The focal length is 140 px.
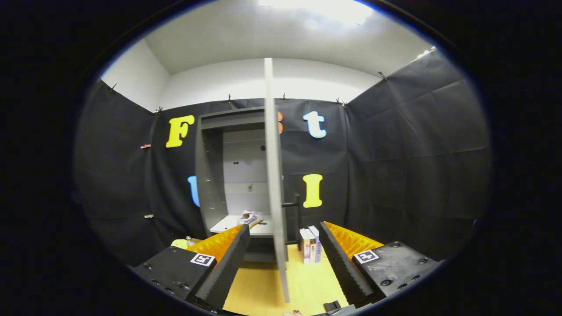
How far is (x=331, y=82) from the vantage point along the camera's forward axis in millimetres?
971

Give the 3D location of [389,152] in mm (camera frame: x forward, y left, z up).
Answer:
(745, -669, 86)

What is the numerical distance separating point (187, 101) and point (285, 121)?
0.808 m

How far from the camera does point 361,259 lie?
0.201 feet

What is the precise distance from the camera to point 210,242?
9.6cm

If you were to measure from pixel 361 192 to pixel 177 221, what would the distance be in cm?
138.5

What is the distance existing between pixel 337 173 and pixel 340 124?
1.307 ft

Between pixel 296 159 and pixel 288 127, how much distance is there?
250mm

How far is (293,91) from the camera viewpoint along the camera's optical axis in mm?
934

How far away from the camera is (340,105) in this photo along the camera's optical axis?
95.1 centimetres

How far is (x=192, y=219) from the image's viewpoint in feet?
2.511

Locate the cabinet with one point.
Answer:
(210, 175)

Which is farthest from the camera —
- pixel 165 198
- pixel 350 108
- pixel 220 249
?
pixel 350 108

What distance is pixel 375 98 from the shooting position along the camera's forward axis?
76.9cm

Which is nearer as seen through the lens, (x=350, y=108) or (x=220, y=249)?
(x=220, y=249)

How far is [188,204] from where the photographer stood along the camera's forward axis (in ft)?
2.514

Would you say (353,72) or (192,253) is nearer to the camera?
(192,253)

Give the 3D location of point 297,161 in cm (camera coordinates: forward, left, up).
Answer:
(90.4, -8.0, 1.5)
